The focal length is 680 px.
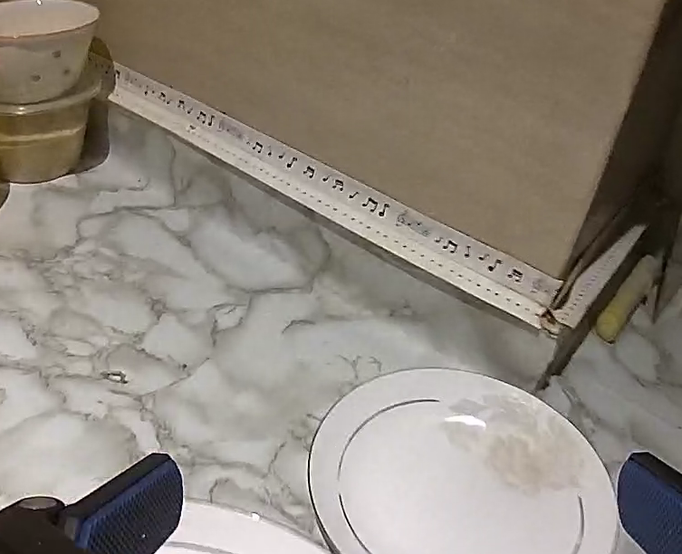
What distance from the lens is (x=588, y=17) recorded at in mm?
286

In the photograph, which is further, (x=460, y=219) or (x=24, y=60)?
(x=24, y=60)

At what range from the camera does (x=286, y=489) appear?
30.9 cm

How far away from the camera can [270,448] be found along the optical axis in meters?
0.33

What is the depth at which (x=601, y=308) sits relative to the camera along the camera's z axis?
0.45m

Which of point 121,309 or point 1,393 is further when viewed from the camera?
point 121,309

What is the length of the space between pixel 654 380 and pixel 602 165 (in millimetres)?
180

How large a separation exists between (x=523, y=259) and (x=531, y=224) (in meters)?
0.02

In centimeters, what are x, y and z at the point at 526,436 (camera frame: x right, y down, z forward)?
(10.0, 8.7, 35.1)

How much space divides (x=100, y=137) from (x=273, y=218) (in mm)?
192

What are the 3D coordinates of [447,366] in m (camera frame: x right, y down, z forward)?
(0.063, 0.053, 0.396)

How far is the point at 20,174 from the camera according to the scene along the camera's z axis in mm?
481

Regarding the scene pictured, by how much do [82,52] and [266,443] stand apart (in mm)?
314

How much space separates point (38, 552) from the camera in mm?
81

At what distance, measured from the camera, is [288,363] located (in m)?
0.38

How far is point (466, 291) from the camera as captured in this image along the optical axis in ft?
1.22
